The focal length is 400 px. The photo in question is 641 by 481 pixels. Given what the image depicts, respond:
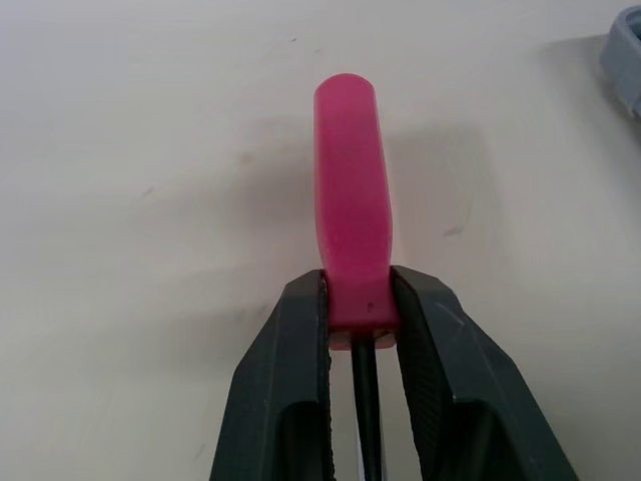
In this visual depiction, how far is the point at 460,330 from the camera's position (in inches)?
2.69

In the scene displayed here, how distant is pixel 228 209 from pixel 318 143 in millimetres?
51

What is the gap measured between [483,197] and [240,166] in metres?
0.09

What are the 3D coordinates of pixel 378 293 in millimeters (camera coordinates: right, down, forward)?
(12, 12, 88)

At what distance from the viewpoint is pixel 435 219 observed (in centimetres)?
13.7

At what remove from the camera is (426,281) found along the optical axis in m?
0.08

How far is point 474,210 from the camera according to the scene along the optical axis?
0.453 feet

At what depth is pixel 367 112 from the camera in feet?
0.37

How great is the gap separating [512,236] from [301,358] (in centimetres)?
9.6

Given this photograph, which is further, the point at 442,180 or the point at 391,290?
the point at 442,180

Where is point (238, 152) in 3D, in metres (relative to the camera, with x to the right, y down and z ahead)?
(-0.034, -0.035, 0.160)

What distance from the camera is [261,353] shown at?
0.222 ft

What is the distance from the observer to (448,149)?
0.15m

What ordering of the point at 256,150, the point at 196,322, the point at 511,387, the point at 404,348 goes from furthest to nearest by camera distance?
the point at 256,150 > the point at 196,322 > the point at 404,348 > the point at 511,387

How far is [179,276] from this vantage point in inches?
5.21

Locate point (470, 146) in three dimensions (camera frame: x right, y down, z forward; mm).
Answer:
(57, -36, 153)

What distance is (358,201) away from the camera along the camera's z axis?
0.10 meters

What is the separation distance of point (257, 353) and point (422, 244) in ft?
0.26

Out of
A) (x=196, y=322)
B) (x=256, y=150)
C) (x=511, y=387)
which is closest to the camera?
(x=511, y=387)

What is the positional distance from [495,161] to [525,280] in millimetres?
49

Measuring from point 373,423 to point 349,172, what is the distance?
0.197 ft

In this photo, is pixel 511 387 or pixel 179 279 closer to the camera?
pixel 511 387

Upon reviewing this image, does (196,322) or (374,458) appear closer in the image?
(374,458)
